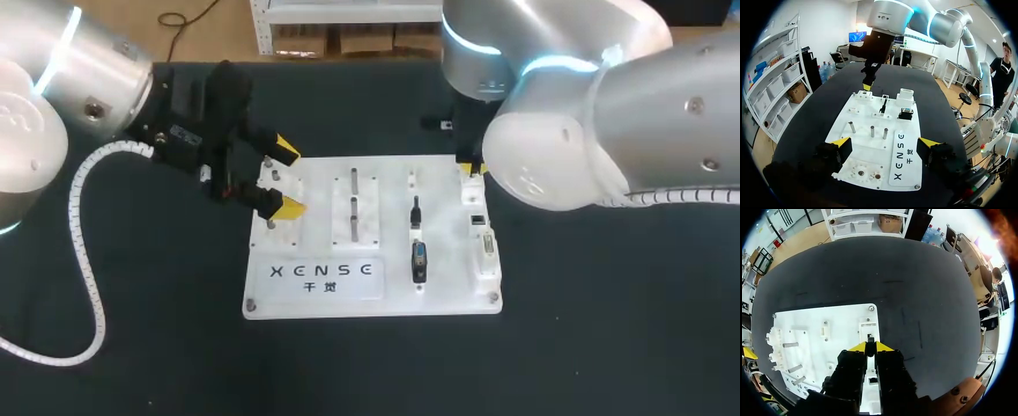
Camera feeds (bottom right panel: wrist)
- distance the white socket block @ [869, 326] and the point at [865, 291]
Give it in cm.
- 7.2cm.
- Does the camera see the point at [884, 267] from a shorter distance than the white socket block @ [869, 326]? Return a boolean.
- False
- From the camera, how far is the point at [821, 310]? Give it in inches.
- 6.0in.
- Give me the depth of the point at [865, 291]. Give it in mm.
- 170mm.
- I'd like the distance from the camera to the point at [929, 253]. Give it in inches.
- 8.4in.
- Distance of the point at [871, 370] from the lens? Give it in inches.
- 5.2in.
